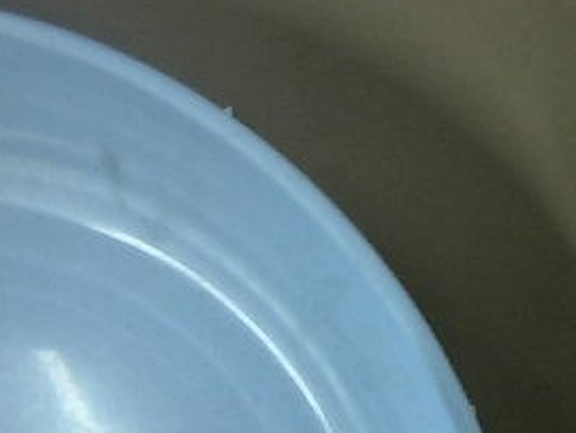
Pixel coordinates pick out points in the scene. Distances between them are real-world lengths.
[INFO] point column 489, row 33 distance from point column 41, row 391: 9.5 cm
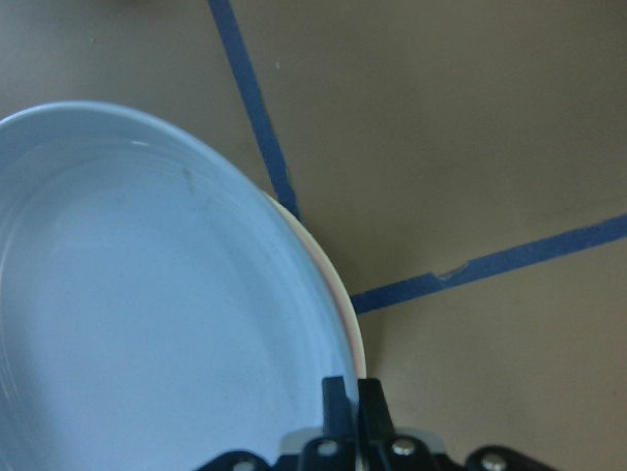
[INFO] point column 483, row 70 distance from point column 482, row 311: 10.8 cm
